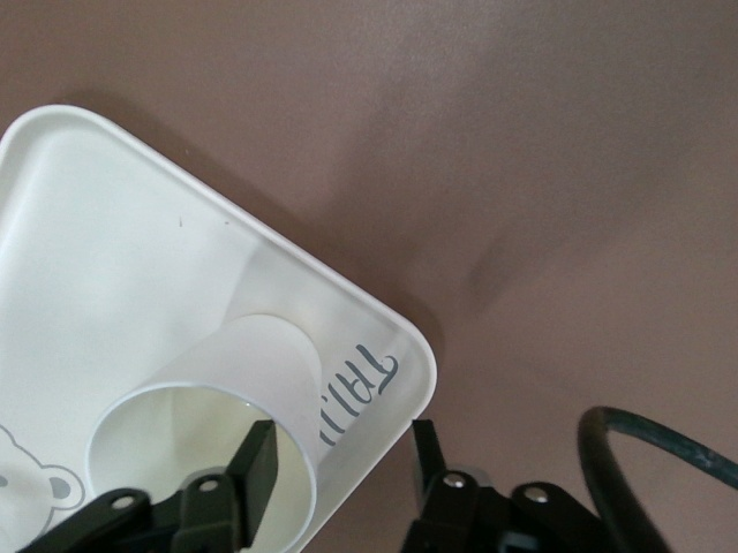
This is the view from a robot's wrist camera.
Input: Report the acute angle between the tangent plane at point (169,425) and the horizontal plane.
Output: 89°
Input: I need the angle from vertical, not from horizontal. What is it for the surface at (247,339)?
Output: 6°
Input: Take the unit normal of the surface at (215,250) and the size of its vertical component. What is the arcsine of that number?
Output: 90°
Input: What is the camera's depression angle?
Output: 73°
